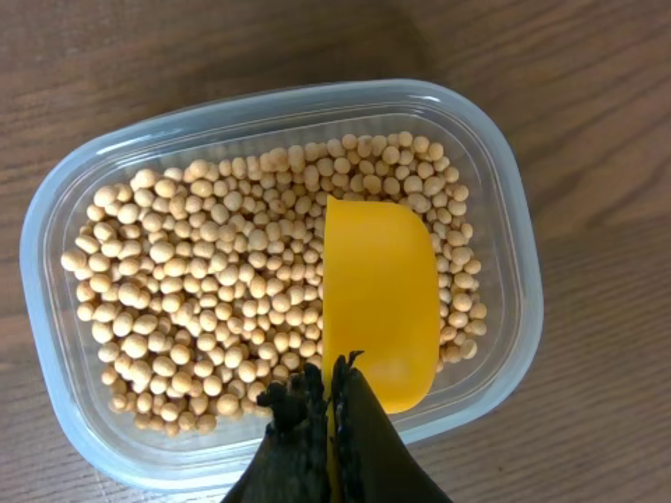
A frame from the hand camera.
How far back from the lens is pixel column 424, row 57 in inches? The camera depth at pixel column 424, row 57 is 8.7 inches.
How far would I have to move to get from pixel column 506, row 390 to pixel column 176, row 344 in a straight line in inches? Straight-line distance, pixel column 506, row 390 to pixel column 176, row 344: 4.4 inches.
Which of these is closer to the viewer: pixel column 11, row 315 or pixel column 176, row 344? Checking pixel column 11, row 315 against pixel column 176, row 344, the one with less depth is pixel column 176, row 344.
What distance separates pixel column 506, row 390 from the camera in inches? Pixel column 506, row 390 lies at roughly 5.9 inches from the camera.
